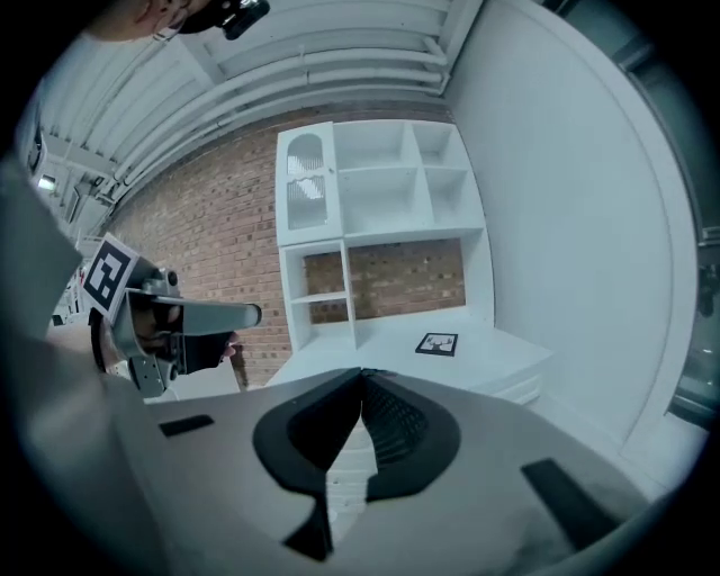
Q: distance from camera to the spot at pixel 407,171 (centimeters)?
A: 73.5 cm
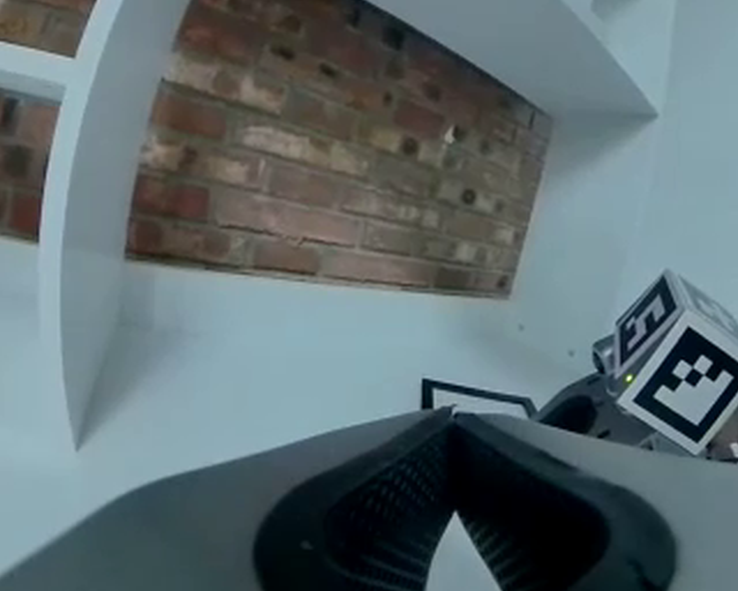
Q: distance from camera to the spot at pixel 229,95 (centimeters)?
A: 45.5 cm
